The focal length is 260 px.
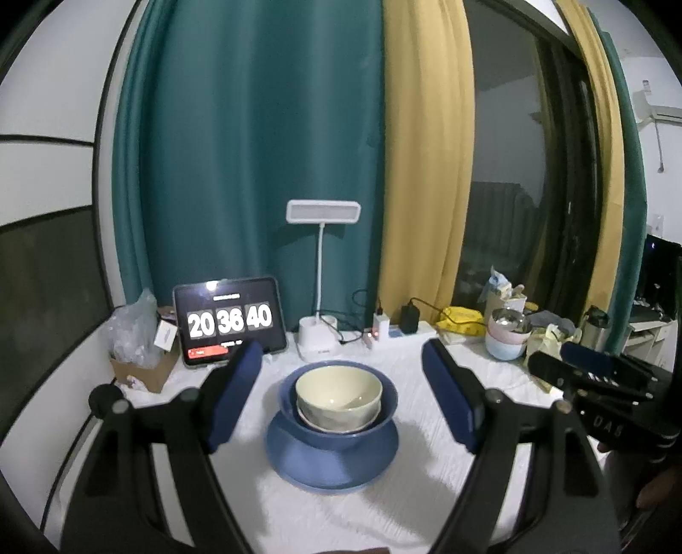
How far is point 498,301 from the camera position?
0.650 m

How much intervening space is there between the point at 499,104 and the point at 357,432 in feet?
4.195

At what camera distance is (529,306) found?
2.264 feet

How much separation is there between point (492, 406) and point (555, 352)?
588 mm

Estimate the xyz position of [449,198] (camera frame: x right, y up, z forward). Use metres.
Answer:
(0.276, 0.189, 0.589)

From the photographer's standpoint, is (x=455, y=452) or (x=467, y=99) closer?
(x=455, y=452)

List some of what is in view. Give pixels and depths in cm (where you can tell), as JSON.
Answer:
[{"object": "blue bowl", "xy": [386, 411], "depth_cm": 32.3}, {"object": "white-clothed worktop", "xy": [239, 503]}, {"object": "cream bowl", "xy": [338, 394], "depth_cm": 38.2}, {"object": "blue plate", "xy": [333, 463], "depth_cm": 30.9}]

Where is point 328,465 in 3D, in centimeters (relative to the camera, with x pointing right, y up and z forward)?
(-1.4, -27.7, 30.4)

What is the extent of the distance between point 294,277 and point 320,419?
1.269 ft

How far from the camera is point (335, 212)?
0.544 meters

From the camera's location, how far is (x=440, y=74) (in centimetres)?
46.6

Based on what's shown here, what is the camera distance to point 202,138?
49.6 centimetres

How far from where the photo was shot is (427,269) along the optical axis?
66.2cm

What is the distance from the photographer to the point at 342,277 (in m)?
0.671

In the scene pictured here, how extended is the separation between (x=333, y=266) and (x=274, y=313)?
0.607 ft

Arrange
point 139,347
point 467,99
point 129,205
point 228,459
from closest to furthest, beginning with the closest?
point 228,459
point 139,347
point 129,205
point 467,99

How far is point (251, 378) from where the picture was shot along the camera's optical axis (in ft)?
0.330

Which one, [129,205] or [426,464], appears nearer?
[426,464]
